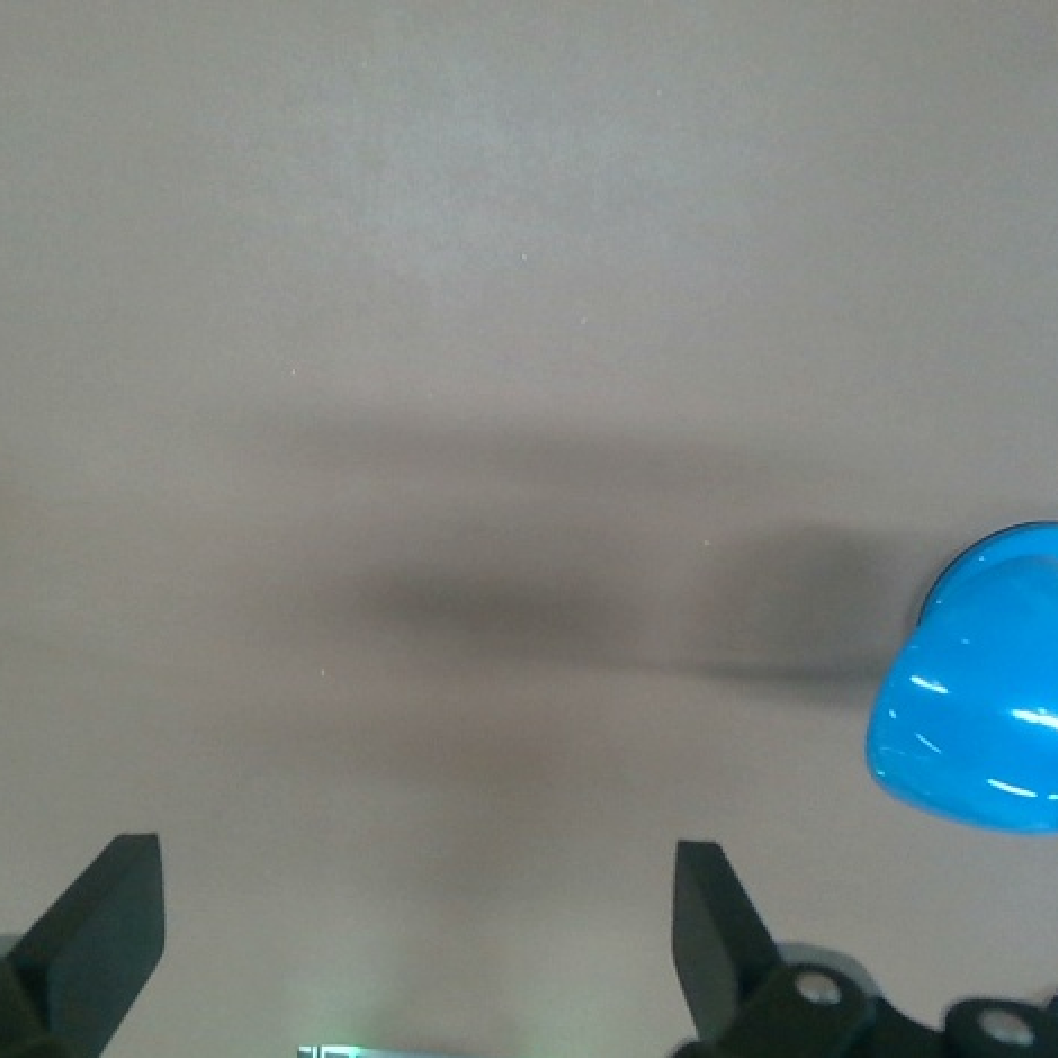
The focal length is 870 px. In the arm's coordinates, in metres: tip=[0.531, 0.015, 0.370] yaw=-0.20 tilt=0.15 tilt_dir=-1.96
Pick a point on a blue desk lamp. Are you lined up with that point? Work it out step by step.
Blue desk lamp: pixel (1023, 719)
Spot straight below the gripper: (478, 479)
Error right in the image ≈ 0.199 m
Error up in the image ≈ -0.041 m
Image right, in the arm's axes = (cos(yaw), sin(yaw)) = (cos(-0.20), sin(-0.20)) = (0.980, -0.199)
Image up, in the arm's axes = (-sin(yaw), cos(yaw)) = (0.199, 0.980)
Move = error right × image right + error up × image up = 0.199 × (0.980, -0.199) + (-0.041) × (0.199, 0.980) = (0.187, -0.080) m
New position = tip + move = (0.531, 0.015) + (0.187, -0.080) = (0.718, -0.065) m
Length of the move = √(0.187² + (-0.080)²) = 0.203 m
Lined up (within 0.02 m)? 0.203 ≥ 0.02, so no
